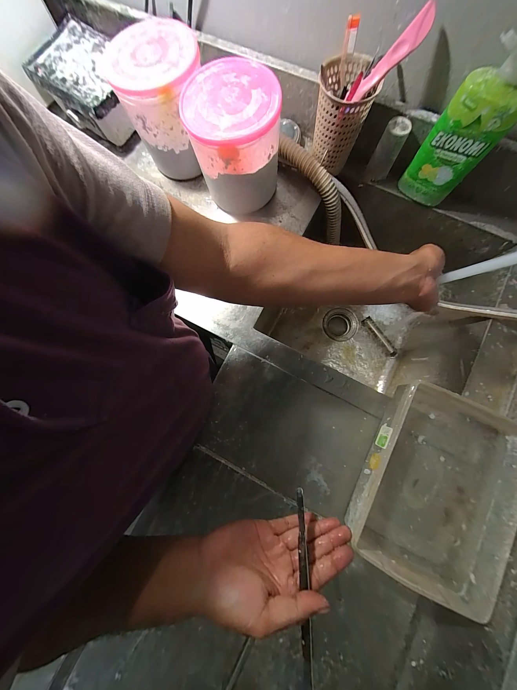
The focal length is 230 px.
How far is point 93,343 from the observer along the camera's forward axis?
154mm

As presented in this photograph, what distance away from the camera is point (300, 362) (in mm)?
435

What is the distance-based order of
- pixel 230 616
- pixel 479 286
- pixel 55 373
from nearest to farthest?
1. pixel 55 373
2. pixel 230 616
3. pixel 479 286

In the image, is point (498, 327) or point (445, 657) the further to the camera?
point (498, 327)

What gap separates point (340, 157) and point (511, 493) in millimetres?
641

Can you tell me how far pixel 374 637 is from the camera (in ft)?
1.123

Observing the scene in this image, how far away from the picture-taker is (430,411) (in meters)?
0.400

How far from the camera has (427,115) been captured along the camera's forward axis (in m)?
0.396

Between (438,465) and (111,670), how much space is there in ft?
1.995

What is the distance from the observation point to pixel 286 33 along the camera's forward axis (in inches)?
18.68

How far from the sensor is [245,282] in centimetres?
26.9

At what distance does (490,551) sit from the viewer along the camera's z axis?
330 mm

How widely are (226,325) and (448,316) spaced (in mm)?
542

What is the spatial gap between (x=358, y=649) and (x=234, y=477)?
0.303 m

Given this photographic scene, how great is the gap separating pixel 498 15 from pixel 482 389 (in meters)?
0.531

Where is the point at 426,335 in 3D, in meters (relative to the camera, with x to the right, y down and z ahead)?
(0.467, -0.026, 0.633)

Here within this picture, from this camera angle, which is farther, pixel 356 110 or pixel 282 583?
pixel 356 110

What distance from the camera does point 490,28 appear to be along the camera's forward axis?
1.012 feet

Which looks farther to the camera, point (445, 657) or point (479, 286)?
point (479, 286)

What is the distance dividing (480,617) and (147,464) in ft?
1.605

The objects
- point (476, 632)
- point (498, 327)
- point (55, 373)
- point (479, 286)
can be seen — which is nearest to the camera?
point (55, 373)

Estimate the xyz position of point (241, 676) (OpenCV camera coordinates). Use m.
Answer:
(-0.026, 0.495, 0.340)

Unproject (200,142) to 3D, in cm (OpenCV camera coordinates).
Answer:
(-9.1, -31.8, 35.6)
